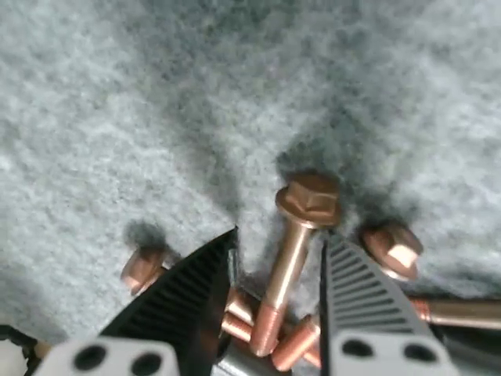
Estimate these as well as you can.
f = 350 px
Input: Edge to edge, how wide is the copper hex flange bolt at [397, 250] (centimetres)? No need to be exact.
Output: 2 centimeters
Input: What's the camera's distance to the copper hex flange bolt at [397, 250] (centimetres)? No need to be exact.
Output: 10 centimeters
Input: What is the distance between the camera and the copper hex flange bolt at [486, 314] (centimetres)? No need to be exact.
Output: 11 centimeters
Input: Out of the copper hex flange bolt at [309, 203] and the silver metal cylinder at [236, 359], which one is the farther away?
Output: the silver metal cylinder
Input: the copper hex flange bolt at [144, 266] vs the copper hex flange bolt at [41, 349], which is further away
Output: the copper hex flange bolt at [41, 349]
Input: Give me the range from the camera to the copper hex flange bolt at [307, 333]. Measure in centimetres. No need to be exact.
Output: 13 centimeters
